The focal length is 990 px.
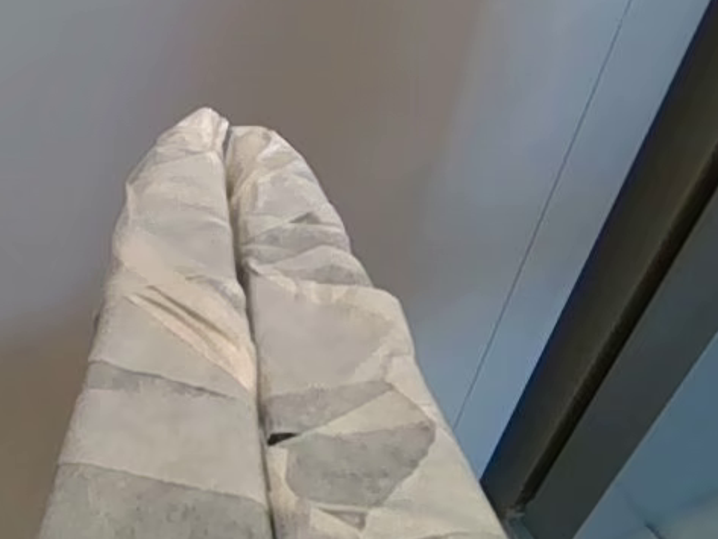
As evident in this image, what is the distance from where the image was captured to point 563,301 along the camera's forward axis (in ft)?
2.571

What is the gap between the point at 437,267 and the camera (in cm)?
63.7

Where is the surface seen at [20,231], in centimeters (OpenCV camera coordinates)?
(-14.3, -1.6, 40.3)

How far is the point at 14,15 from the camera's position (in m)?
0.327

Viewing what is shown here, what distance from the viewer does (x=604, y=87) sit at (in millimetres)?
592

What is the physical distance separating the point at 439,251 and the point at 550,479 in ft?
1.378

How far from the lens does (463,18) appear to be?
47.3 cm

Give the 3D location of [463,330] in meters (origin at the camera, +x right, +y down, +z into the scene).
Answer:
(0.067, 0.040, 0.726)

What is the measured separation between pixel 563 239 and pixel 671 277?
0.097 m

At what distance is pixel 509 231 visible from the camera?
65.6 centimetres

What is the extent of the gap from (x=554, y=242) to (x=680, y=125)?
0.345ft

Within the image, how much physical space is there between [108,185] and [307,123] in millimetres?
100

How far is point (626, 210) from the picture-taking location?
29.74 inches

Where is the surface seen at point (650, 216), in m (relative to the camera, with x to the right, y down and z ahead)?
(0.192, -0.039, 0.740)

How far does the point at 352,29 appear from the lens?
0.434 meters

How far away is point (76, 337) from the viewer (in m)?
0.481
